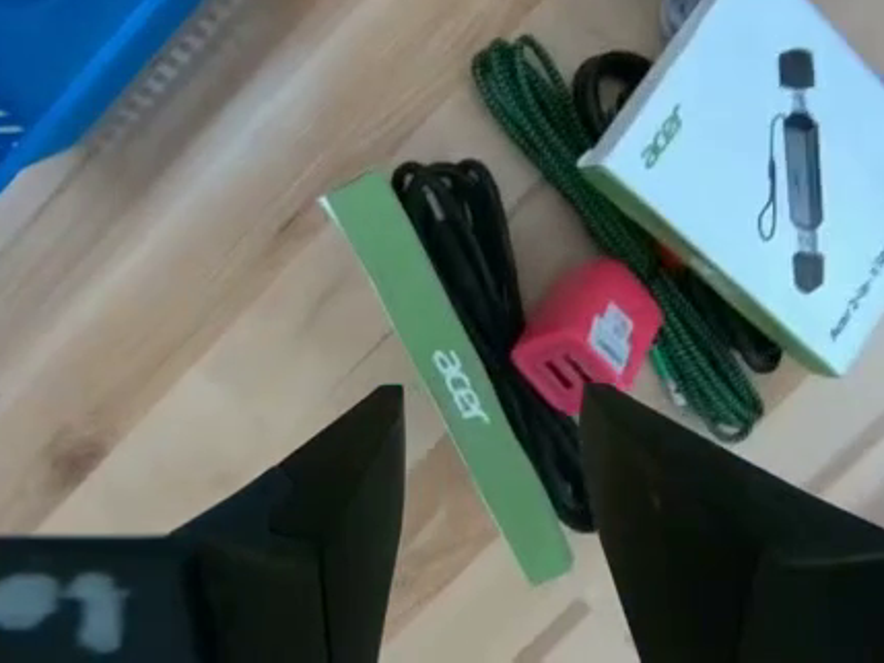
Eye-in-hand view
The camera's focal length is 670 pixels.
In the pointing direction, the distance still to close between the jaws and the red plug is 10 centimetres.
For pointing at the white box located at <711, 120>, the required shift in the wrist image is up.
For the arm to point straight at the green strip located at <363, 208>, its up/down shift in the gripper's own frame is 2 centimetres up.
The approach-axis offset between the TCP and the white box is 11 centimetres.
